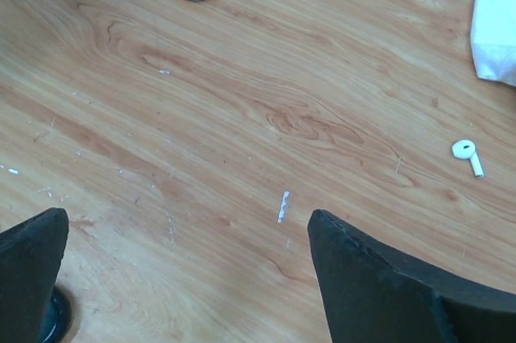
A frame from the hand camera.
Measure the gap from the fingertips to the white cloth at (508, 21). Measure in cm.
39 cm
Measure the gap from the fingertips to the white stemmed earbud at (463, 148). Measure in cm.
29 cm
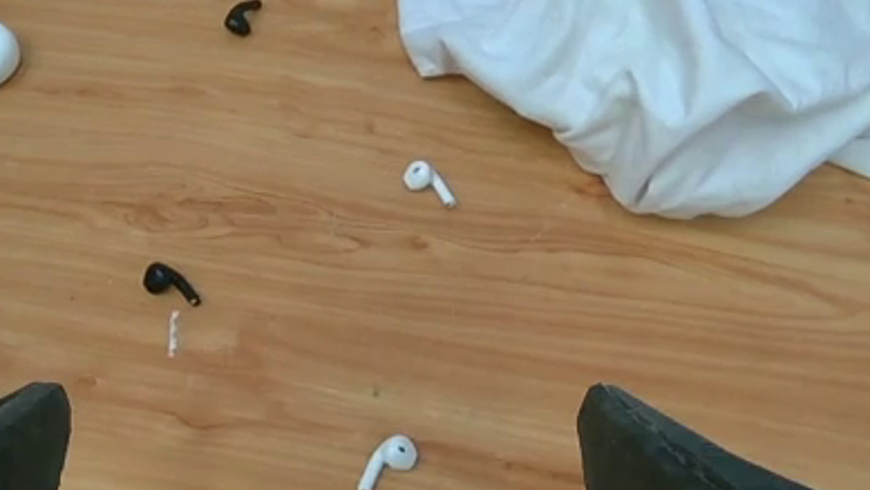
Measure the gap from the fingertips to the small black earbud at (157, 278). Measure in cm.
32 cm
